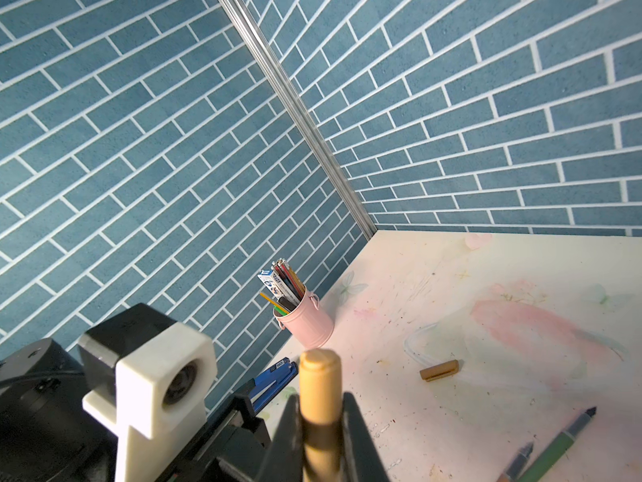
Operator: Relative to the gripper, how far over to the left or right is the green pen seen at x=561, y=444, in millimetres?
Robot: Right: 257 millimetres.
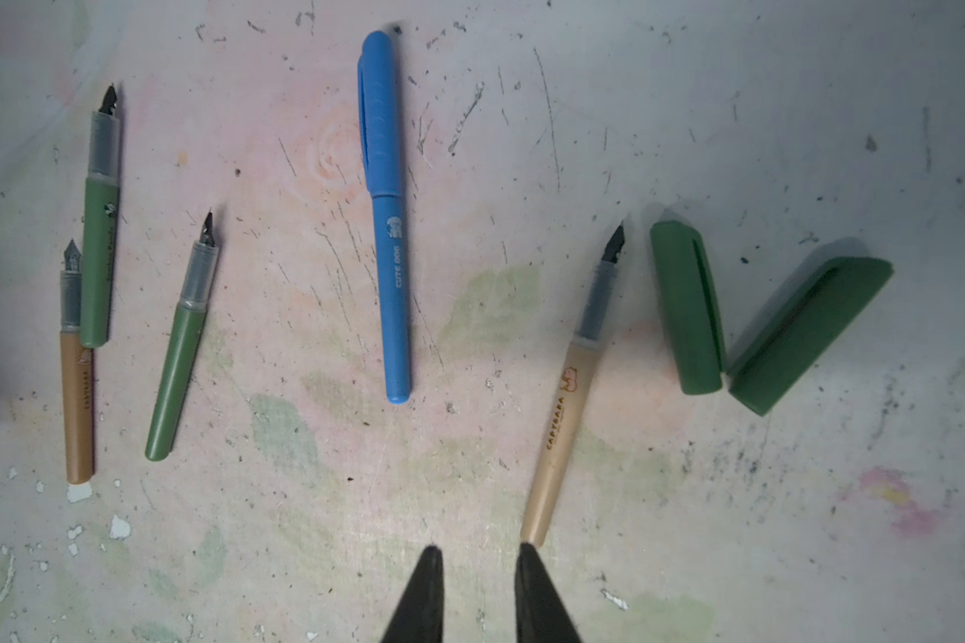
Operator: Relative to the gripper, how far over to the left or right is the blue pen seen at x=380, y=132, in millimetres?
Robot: Left: 37 millimetres.
